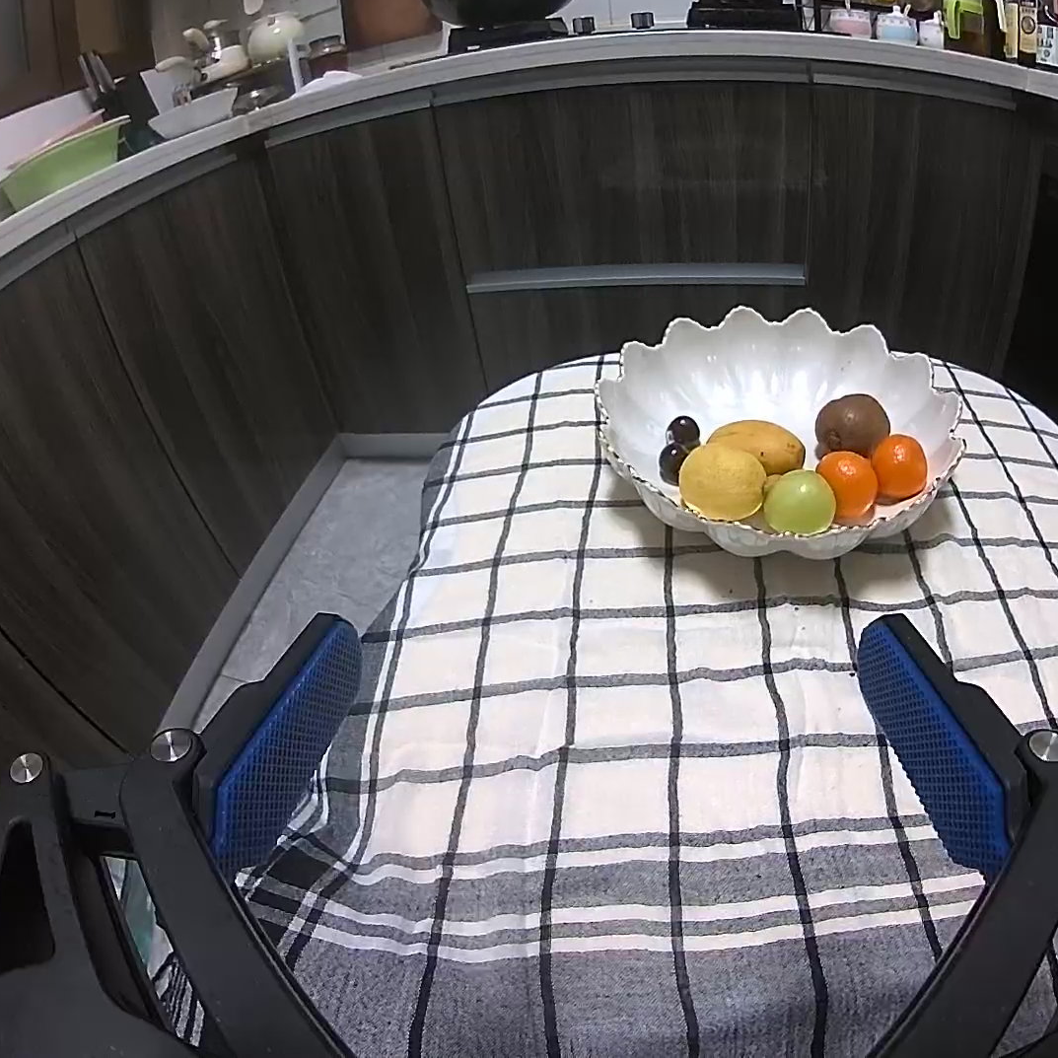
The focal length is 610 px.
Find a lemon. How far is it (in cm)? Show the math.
Location: (723, 481)
Opposite edges: (681, 469), (764, 497)
Size in the image = √((764 - 681)² + (497 - 469)²) = 88 px
True size ≈ 6.0 cm
Distance from the camera = focal length · true size / size in the image = 610 · 6.0 / 88 = 41.6 cm
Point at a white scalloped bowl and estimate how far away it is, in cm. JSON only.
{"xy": [753, 368], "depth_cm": 55.0}
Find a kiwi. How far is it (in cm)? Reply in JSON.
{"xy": [853, 423], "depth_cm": 43.5}
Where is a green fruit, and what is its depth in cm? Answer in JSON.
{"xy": [798, 502], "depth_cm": 38.5}
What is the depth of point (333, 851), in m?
0.244
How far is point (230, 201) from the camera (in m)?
0.852
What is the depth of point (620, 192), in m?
0.909
